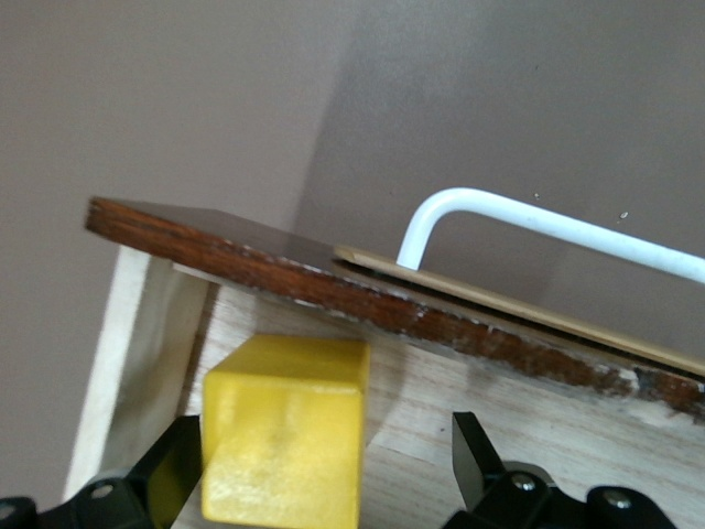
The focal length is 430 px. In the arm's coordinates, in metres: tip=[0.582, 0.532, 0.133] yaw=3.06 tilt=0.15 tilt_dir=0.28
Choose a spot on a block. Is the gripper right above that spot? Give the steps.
Block: pixel (284, 429)
Going straight down, the gripper lands at: (327, 421)
Error right in the image ≈ -0.006 m
Error up in the image ≈ 0.017 m
Image right, in the arm's axes = (cos(yaw), sin(yaw)) = (cos(3.06), sin(3.06)) = (-0.997, 0.082)
Image up, in the arm's axes = (-sin(yaw), cos(yaw)) = (-0.082, -0.997)
Move = error right · image right + error up · image up = -0.006 · (-0.997, 0.082) + 0.017 · (-0.082, -0.997) = (0.005, -0.017) m
New position = tip + move = (0.582, 0.532) + (0.005, -0.017) = (0.587, 0.515) m
Length of the move = √(0.005² + (-0.017)²) = 0.018 m
Lined up (within 0.02 m)? 0.018 < 0.02, so yes
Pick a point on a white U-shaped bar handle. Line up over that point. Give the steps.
White U-shaped bar handle: pixel (530, 226)
Going straight down, the gripper lands at: (327, 421)
Error right in the image ≈ 0.068 m
Error up in the image ≈ 0.076 m
Image right, in the arm's axes = (cos(yaw), sin(yaw)) = (cos(3.06), sin(3.06)) = (-0.997, 0.082)
Image up, in the arm's axes = (-sin(yaw), cos(yaw)) = (-0.082, -0.997)
Move = error right · image right + error up · image up = 0.068 · (-0.997, 0.082) + 0.076 · (-0.082, -0.997) = (-0.074, -0.070) m
New position = tip + move = (0.582, 0.532) + (-0.074, -0.070) = (0.508, 0.462) m
Length of the move = √((-0.074)² + (-0.070)²) = 0.102 m
Lined up to begin with (within 0.02 m)? 0.102 ≥ 0.02, so no
